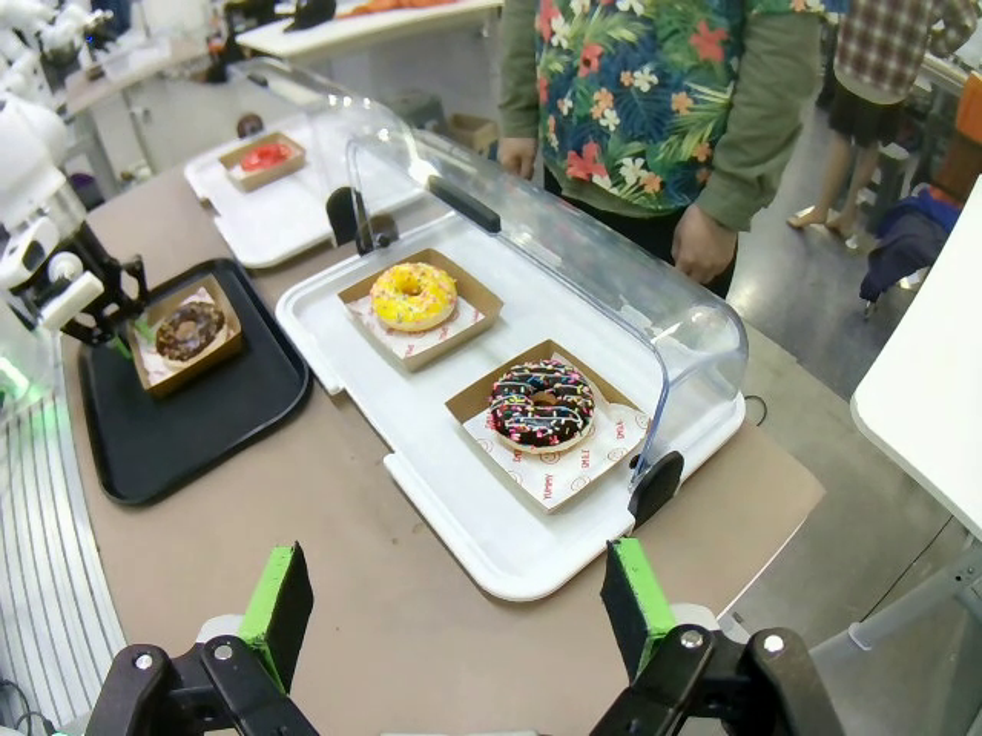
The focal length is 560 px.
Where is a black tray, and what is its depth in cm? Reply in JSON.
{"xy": [155, 445], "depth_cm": 51.0}
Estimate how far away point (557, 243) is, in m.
0.386
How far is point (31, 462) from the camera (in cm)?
50.5
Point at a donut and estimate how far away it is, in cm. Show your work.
Pixel: (543, 405)
Endpoints: (490, 410), (594, 402)
Apparent size = √((594 - 490)² + (410 - 402)²) = 104 px
Actual size ≈ 9.0 cm
Depth = focal length × actual size / apparent size = 560 × 9.0 / 104 = 48.5 cm
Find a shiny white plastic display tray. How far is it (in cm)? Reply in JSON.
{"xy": [519, 551], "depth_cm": 42.2}
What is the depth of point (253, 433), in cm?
50.3
